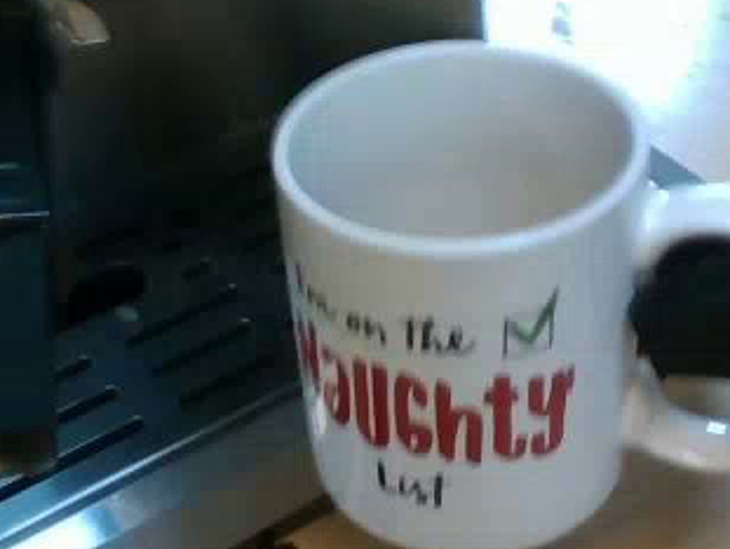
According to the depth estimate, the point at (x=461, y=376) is 30.0 cm from the camera.
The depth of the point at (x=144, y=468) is 40.0 cm.
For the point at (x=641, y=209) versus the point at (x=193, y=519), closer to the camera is the point at (x=641, y=209).
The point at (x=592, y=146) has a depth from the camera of 32.9 cm.
